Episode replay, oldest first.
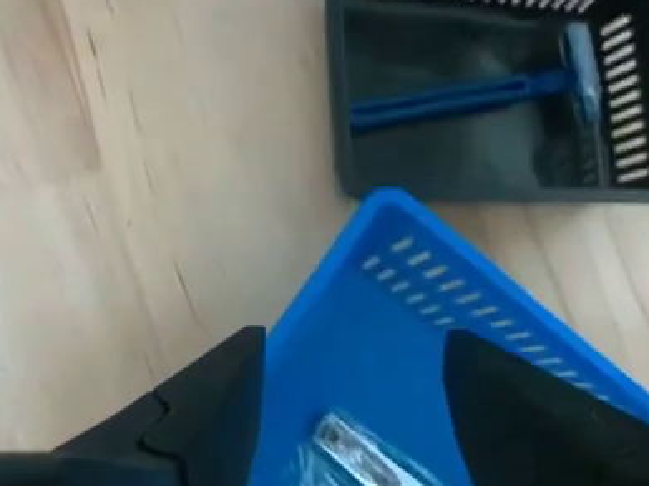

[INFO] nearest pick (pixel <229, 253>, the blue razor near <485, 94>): pixel <229, 253>
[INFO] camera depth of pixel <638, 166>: 23.0 cm
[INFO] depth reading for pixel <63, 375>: 17.8 cm
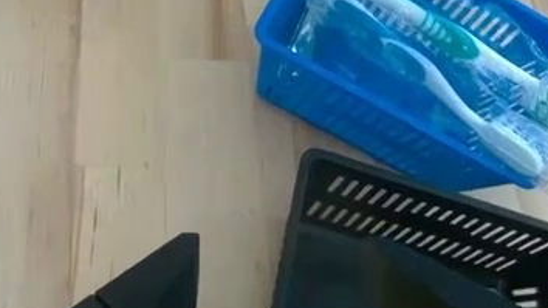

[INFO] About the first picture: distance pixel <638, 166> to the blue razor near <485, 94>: 7.2 cm
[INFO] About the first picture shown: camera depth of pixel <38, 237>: 18.3 cm
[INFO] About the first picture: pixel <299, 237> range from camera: 20.6 cm
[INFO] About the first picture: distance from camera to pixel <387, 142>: 22.1 cm
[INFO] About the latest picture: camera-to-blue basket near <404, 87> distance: 27.4 cm
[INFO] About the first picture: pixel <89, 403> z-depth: 17.9 cm
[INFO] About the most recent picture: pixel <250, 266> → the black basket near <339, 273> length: 4.7 cm
